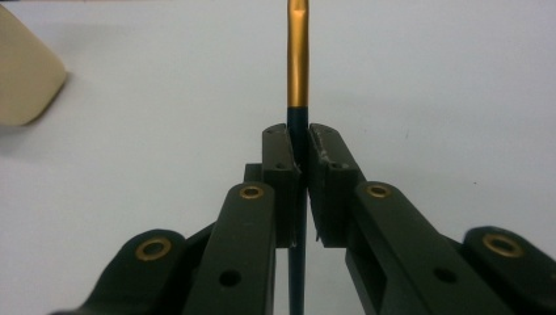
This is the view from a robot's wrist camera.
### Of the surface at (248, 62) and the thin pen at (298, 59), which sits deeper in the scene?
surface at (248, 62)

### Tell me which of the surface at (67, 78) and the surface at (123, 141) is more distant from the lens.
surface at (67, 78)

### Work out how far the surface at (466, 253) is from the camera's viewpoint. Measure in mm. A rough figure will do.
63

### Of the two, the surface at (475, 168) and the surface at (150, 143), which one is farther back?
surface at (150, 143)

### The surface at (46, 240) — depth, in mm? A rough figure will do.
211

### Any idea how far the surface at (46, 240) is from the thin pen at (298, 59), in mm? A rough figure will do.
232

